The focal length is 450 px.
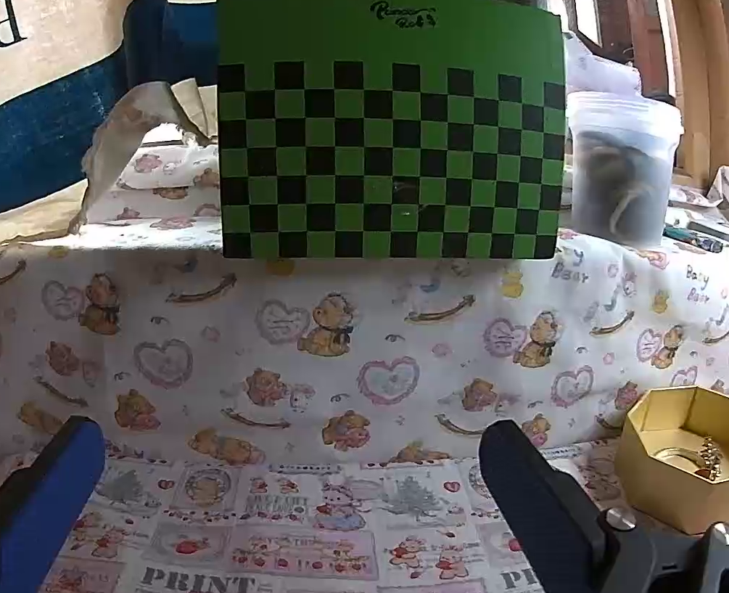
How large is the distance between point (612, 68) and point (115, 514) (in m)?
0.620

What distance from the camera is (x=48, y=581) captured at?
0.143 meters

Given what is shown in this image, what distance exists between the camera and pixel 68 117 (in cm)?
19.7

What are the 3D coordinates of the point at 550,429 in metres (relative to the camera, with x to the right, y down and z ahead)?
(0.136, 0.093, 0.291)

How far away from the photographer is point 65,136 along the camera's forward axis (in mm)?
199

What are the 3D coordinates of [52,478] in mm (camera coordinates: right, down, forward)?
(-61, 38, 68)

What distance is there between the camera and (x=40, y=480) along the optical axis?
65 millimetres

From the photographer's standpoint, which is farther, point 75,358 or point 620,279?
point 620,279

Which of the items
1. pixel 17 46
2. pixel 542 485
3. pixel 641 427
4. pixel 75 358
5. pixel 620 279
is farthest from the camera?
pixel 641 427

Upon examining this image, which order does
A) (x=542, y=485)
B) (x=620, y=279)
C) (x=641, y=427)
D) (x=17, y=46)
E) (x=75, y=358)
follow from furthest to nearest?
(x=641, y=427), (x=620, y=279), (x=75, y=358), (x=17, y=46), (x=542, y=485)

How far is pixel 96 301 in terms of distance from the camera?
221 mm

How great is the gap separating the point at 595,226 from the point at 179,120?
277 millimetres

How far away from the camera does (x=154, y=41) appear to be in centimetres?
17.4

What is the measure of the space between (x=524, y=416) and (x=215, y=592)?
21.8 cm

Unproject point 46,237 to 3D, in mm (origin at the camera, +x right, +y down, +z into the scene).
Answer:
(-194, -37, 222)

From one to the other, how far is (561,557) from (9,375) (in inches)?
12.26

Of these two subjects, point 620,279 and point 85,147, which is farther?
point 620,279

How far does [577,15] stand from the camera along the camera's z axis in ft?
2.775

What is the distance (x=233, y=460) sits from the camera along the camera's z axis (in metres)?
0.264

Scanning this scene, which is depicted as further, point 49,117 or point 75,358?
point 75,358

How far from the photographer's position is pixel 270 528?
0.210 metres

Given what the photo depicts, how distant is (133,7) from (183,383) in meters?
0.211

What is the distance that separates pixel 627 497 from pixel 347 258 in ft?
0.792
